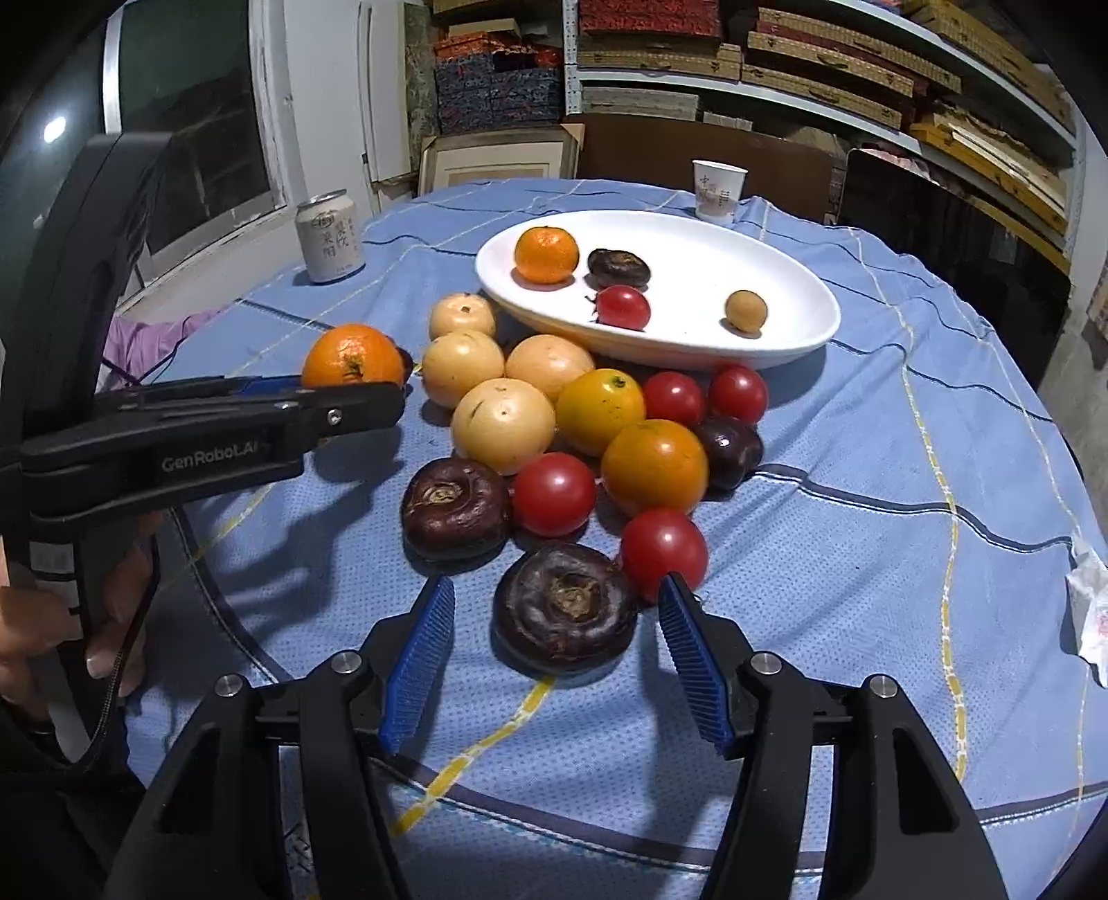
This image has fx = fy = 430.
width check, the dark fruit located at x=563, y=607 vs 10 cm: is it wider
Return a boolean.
False
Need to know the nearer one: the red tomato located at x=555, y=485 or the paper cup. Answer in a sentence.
It looks like the red tomato is nearer.
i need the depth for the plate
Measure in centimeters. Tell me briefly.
Maybe 32.6 cm.
